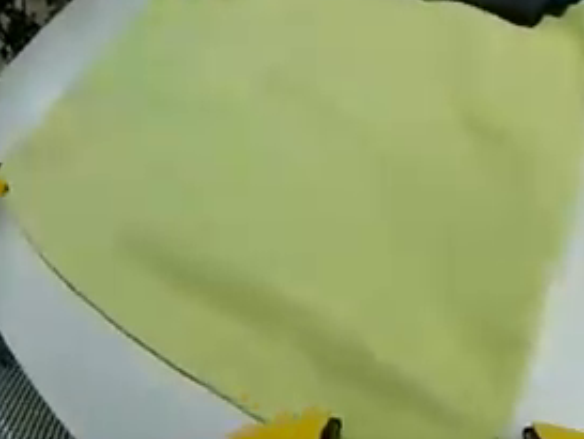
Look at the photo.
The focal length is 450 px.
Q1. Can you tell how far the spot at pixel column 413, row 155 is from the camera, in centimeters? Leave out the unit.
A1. 17

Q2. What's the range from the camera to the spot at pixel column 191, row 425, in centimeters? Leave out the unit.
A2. 15

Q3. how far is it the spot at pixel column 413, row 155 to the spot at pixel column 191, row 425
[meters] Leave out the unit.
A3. 0.13

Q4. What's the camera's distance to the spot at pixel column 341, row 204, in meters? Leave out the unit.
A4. 0.17

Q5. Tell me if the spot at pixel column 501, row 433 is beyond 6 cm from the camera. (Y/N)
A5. Y.

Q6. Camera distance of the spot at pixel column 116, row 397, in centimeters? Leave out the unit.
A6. 17

